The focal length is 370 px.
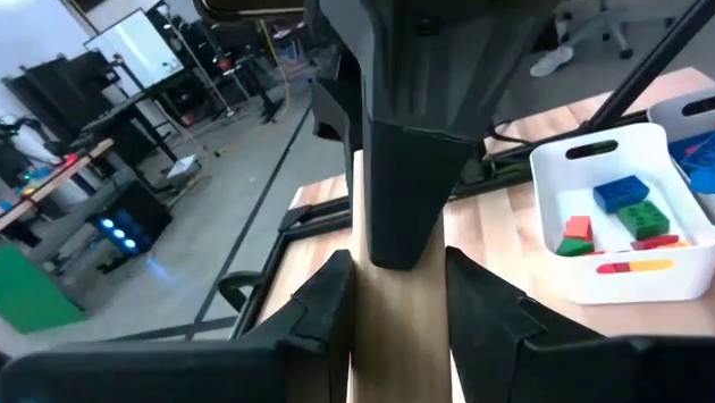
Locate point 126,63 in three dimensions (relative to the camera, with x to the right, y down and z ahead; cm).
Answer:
(-246.1, -147.5, 391.9)

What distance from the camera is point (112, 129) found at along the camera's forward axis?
152.98 inches

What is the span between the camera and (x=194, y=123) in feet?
17.59

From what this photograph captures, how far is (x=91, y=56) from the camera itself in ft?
12.48

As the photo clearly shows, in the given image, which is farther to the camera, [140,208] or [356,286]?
[140,208]

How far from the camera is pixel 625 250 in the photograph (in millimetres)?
399

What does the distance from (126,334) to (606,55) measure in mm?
3740

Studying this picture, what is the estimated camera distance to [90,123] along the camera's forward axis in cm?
367.4

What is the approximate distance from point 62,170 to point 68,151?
0.25m

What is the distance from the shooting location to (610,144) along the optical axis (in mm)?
456

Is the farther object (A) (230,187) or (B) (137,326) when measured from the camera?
(A) (230,187)

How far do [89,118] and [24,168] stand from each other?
32.00 inches

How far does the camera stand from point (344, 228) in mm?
676

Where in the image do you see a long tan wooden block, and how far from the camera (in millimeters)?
(394,327), 91 millimeters

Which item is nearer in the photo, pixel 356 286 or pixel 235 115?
pixel 356 286

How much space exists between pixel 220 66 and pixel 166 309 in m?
3.19

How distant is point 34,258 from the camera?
9.668 ft

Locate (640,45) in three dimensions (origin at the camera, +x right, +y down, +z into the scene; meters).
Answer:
(1.791, -0.983, 2.293)
